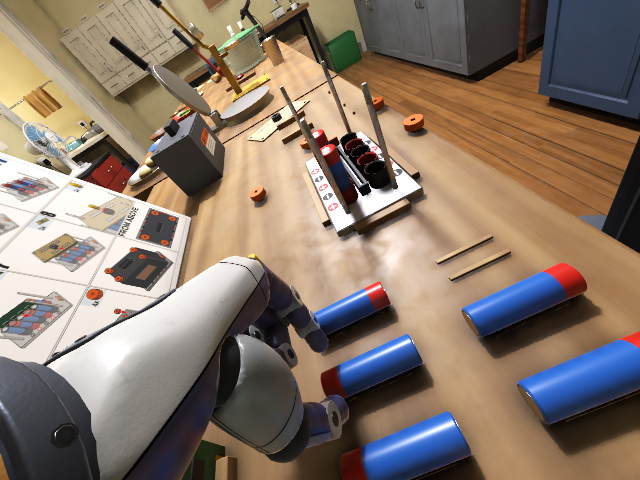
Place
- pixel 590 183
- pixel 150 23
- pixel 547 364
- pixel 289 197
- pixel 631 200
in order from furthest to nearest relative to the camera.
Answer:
pixel 150 23, pixel 590 183, pixel 631 200, pixel 289 197, pixel 547 364

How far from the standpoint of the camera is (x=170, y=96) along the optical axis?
3.677 metres

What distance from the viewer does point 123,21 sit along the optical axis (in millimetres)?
2921

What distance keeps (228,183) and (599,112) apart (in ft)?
6.123

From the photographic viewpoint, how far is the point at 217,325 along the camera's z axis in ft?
0.294

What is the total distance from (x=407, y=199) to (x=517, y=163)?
1472mm

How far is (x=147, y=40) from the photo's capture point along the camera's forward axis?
3.059m

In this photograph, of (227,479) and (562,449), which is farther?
(227,479)

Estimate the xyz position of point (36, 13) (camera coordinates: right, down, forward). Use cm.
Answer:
(-297.0, -237.3, 282.4)

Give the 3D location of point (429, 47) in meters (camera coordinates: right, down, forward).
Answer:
(0.922, -1.621, 2.270)

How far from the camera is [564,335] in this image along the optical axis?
165 millimetres

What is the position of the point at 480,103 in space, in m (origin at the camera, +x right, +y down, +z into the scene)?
(1.107, -0.941, 1.858)

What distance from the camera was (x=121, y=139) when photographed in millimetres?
3237

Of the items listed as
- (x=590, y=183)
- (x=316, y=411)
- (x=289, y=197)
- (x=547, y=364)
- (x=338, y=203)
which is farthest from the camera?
(x=590, y=183)

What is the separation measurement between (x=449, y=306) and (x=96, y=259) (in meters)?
0.423

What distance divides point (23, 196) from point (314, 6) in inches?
167.23

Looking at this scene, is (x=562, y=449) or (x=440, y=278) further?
(x=440, y=278)

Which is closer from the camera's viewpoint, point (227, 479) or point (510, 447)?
point (510, 447)

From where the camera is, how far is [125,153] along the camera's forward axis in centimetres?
398.5

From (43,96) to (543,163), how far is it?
15.800 ft

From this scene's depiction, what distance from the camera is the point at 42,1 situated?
289.2 centimetres

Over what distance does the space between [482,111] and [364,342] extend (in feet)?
6.921

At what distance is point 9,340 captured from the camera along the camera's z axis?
0.821ft
